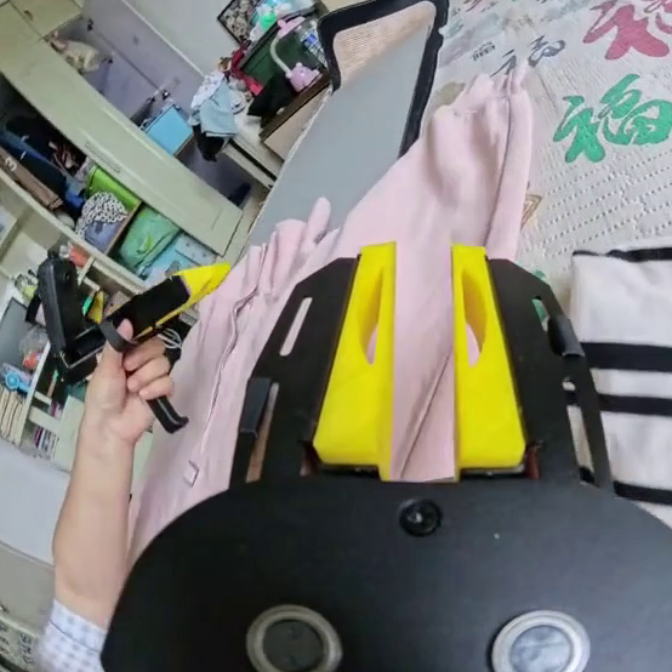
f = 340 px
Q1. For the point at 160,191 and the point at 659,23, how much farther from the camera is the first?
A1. The gap is 211.1 centimetres.

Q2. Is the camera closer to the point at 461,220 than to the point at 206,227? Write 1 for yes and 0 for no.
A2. 1

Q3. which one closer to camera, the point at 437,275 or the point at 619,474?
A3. Should be the point at 619,474.

